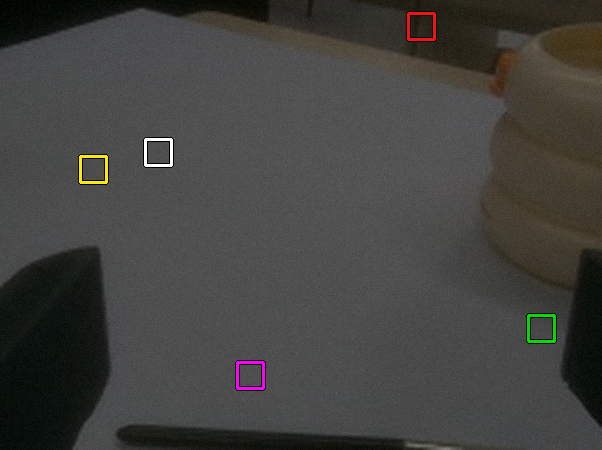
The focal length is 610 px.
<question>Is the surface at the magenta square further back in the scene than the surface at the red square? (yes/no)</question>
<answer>No</answer>
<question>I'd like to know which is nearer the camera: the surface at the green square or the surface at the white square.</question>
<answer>The surface at the green square</answer>
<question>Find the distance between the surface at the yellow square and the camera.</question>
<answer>0.389 m</answer>
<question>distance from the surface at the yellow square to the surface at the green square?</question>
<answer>0.280 m</answer>
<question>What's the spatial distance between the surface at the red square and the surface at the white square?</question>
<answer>1.559 m</answer>
